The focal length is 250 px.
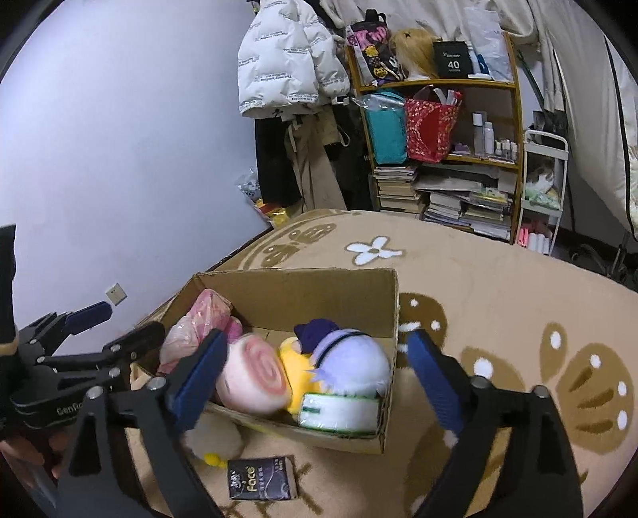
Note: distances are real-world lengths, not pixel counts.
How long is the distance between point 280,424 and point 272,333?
20.2cm

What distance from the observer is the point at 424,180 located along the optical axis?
1003 millimetres

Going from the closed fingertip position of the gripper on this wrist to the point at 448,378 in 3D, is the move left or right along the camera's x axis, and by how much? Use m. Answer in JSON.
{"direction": "right", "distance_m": 0.045}

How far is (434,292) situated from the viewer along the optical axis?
0.319m

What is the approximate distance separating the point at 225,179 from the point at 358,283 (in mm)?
1178

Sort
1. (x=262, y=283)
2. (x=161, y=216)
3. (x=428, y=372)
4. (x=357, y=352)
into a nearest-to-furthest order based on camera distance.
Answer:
1. (x=428, y=372)
2. (x=357, y=352)
3. (x=262, y=283)
4. (x=161, y=216)

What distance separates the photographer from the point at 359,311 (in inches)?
10.07

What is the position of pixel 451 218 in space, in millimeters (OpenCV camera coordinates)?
(609, -208, 992)

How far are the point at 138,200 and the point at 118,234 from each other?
0.606 ft

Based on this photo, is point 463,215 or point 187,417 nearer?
point 187,417

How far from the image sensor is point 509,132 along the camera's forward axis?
2.405 ft

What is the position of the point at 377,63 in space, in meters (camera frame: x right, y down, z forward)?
(0.244, -0.828, 0.745)

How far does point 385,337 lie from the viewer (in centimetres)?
27.5

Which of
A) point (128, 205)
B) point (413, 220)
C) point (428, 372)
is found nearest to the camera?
point (428, 372)

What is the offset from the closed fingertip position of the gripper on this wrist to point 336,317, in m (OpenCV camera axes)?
(0.019, 0.023, 0.142)

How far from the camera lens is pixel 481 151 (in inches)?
30.93

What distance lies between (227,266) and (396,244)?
0.377 meters

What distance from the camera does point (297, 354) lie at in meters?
0.239

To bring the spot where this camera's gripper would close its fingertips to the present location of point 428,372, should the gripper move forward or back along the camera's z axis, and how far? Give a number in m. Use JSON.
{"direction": "back", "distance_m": 0.046}

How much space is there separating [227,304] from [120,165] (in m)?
1.026

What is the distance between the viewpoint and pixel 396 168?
99.5cm

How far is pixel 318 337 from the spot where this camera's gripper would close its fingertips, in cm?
9.8

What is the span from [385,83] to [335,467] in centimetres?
116.4

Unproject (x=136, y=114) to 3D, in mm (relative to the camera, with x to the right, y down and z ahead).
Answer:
(-826, -682, 732)

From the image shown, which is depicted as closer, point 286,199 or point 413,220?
point 413,220

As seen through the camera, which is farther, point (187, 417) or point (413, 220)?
point (413, 220)

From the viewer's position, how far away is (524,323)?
9.08 inches
